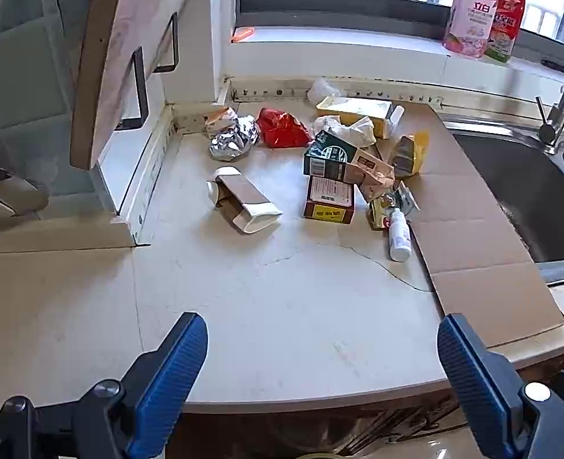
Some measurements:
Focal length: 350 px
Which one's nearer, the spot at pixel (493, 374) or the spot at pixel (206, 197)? The spot at pixel (493, 374).
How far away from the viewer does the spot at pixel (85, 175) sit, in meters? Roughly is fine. Roughly 0.33 meters.
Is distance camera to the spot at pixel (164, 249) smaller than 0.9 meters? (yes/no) Yes.
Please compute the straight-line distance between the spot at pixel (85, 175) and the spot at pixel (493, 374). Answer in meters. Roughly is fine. Roughly 0.38 meters.
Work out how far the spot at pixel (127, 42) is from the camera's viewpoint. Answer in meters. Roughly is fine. Roughly 0.23 meters.
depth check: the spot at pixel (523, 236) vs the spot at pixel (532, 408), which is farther The spot at pixel (523, 236).
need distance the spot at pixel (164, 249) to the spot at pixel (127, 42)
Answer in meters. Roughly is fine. Roughly 0.24 meters.
